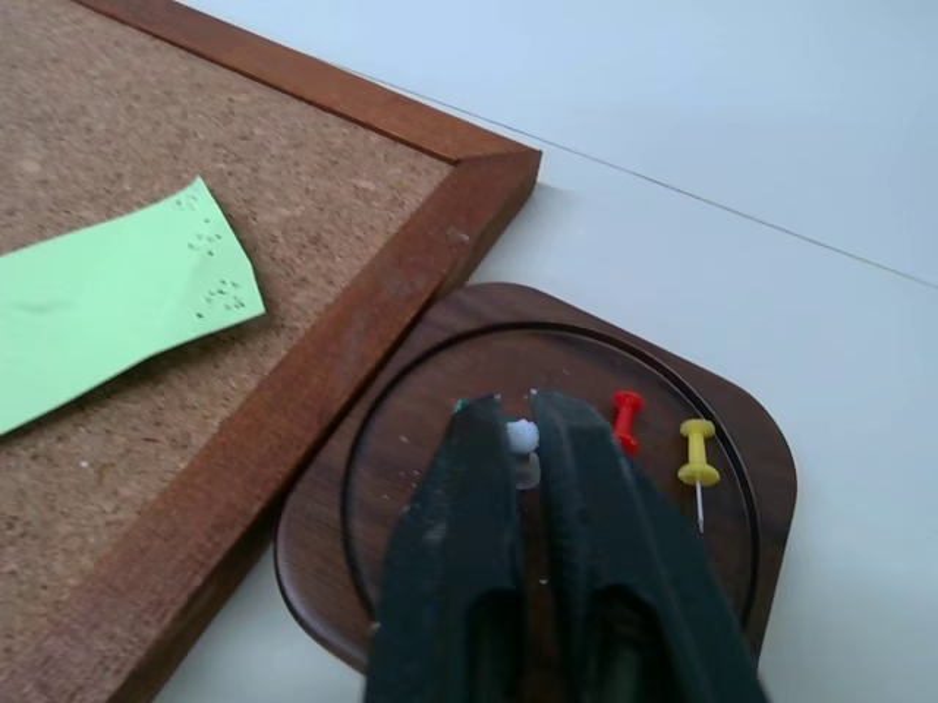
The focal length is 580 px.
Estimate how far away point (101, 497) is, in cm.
10.5
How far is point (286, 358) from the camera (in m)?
0.122
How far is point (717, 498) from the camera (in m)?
0.119
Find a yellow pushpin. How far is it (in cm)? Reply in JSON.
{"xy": [698, 475], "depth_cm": 11.9}
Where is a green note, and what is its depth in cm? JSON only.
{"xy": [106, 296], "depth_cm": 12.8}
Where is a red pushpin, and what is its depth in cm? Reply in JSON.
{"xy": [630, 402], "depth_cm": 12.7}
